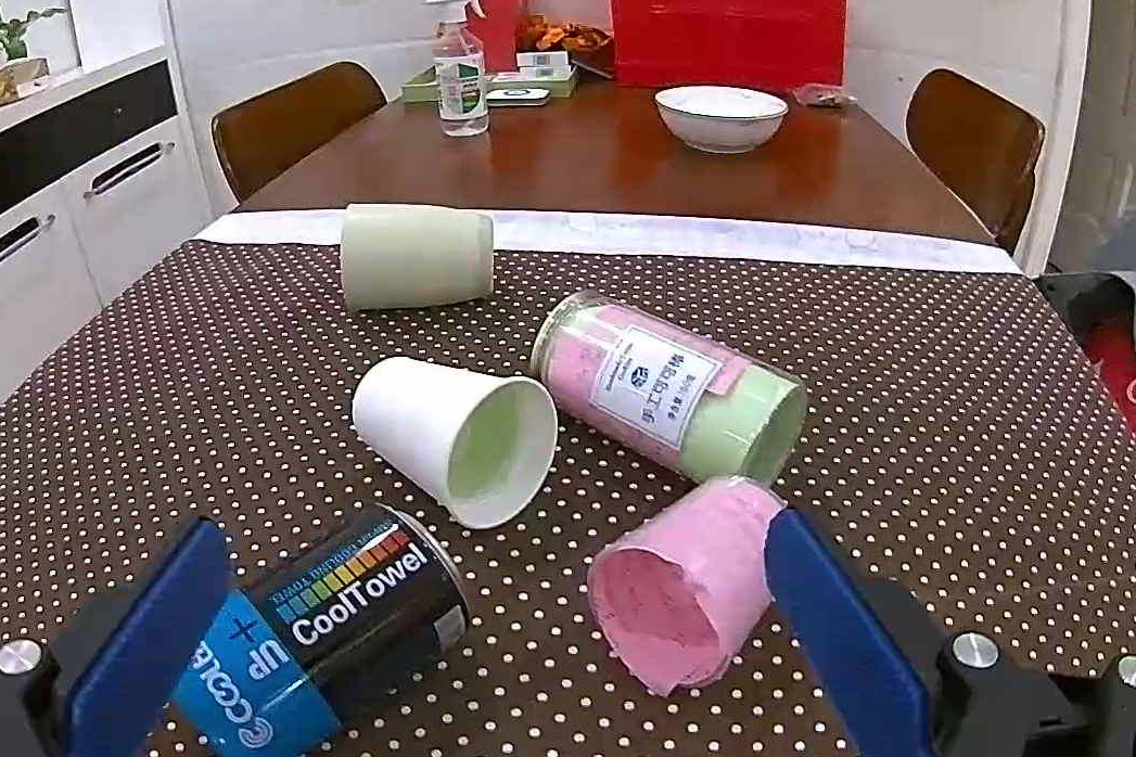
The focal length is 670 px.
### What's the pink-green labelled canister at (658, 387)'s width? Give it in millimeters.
About 64 mm

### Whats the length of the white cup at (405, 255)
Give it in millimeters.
About 108 mm

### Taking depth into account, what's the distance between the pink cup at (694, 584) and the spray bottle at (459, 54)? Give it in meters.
About 0.794 m

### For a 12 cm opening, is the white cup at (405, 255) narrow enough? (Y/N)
Y

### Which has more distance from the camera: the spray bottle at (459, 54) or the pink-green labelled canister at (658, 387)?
The spray bottle

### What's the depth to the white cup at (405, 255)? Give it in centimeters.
About 46.3 cm

